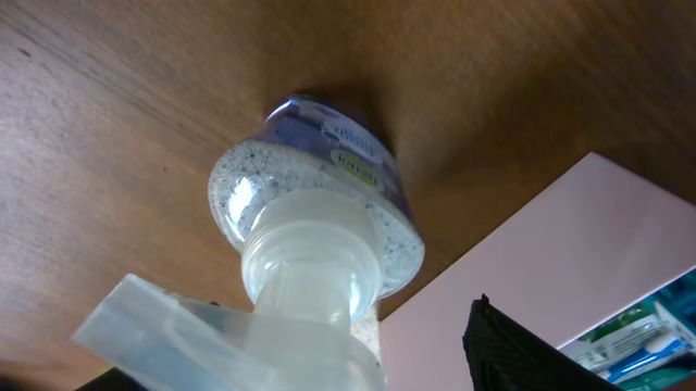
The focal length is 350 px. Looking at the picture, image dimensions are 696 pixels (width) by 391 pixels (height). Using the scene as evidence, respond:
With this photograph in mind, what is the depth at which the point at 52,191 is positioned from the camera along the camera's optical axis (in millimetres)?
231

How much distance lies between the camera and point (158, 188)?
229 millimetres

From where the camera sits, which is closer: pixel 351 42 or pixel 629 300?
pixel 629 300

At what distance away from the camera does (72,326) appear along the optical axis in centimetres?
28.5

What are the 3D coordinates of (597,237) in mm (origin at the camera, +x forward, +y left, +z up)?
(172, -122, -20)

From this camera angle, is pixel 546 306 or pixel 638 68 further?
pixel 638 68

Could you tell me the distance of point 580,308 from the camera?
15.7cm

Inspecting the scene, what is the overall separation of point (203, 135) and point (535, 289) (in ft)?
0.676

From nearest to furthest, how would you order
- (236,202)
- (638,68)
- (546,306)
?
(236,202)
(546,306)
(638,68)

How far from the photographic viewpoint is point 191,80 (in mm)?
199

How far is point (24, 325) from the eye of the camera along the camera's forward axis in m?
0.285

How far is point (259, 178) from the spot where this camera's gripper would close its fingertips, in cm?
6.0

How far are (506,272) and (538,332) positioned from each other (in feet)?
0.147

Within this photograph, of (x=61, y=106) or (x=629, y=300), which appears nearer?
(x=629, y=300)

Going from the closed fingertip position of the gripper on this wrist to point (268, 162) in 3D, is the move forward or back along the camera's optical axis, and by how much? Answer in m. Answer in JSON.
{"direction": "forward", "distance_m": 0.030}

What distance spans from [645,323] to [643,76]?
0.163 metres

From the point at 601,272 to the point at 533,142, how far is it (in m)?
0.085

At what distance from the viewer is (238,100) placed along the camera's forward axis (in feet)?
0.667

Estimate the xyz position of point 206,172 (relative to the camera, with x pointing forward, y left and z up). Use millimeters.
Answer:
(223, 91, 15)

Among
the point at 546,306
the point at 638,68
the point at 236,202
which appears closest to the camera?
the point at 236,202

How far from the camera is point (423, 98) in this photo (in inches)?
7.93

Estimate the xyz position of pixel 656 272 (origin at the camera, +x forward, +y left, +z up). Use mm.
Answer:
(143, -126, -31)

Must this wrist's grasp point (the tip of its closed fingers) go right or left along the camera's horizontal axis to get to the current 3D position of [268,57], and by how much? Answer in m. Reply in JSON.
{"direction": "left", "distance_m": 0.044}

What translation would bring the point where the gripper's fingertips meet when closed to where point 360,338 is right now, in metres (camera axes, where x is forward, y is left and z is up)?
(0.189, -0.010, -0.081)

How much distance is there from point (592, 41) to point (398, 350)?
21.7cm

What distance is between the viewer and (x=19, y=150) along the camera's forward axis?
0.219 m

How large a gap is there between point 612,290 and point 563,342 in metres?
0.031
